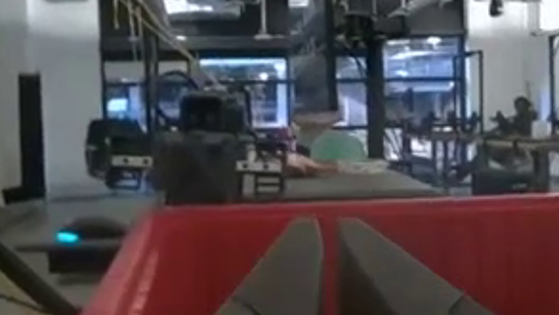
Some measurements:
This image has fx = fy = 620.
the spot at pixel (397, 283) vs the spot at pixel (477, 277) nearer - the spot at pixel (397, 283)
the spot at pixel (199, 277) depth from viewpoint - 57.0 centimetres
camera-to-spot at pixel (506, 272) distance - 60.7 centimetres
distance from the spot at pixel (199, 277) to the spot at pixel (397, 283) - 50.7 centimetres
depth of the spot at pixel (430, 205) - 59.9 centimetres
